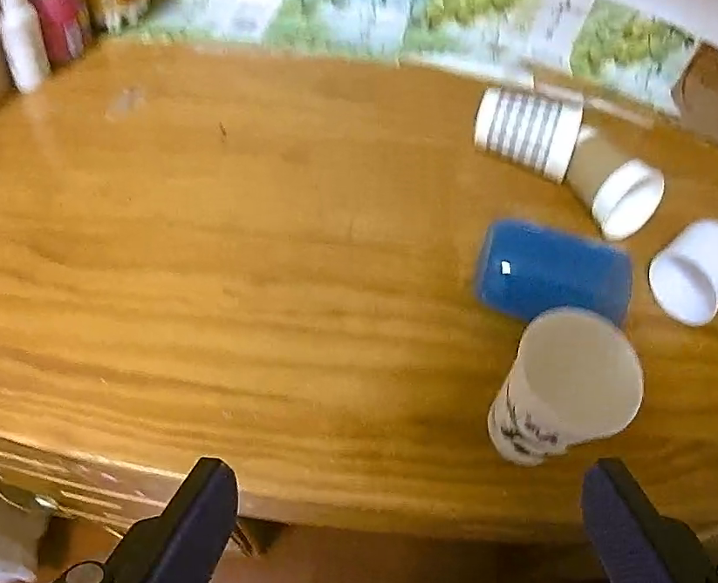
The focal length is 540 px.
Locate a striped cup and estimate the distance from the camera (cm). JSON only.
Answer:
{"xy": [530, 132], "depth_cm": 41.3}

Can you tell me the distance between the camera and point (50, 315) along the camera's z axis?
0.324 metres

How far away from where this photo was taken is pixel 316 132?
1.476 ft

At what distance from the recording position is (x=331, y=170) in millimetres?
425

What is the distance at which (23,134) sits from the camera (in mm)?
422

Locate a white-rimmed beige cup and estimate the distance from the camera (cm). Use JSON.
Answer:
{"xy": [618, 186], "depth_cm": 38.0}

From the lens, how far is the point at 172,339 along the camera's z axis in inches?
12.85

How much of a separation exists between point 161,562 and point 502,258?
28.8cm

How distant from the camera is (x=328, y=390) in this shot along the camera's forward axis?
319 millimetres

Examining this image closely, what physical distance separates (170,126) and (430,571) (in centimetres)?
86.9

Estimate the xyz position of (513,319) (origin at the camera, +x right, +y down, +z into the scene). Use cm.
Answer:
(10.8, 1.9, 36.3)

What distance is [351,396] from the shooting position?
31.9cm

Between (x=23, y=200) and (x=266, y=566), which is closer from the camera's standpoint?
(x=23, y=200)

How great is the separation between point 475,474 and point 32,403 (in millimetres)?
280

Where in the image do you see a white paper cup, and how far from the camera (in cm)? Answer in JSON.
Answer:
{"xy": [565, 384], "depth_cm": 24.3}

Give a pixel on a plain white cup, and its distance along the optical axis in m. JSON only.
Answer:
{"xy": [696, 269], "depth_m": 0.348}

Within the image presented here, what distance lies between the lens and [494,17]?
56.5 centimetres

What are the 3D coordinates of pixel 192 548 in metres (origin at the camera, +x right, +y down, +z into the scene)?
(-0.032, 0.047, 0.088)

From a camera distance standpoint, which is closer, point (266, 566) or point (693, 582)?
point (693, 582)

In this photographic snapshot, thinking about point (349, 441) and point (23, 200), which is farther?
point (23, 200)

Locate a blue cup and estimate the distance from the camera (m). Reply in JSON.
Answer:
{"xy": [552, 269], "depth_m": 0.324}

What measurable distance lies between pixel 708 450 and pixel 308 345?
0.298 meters
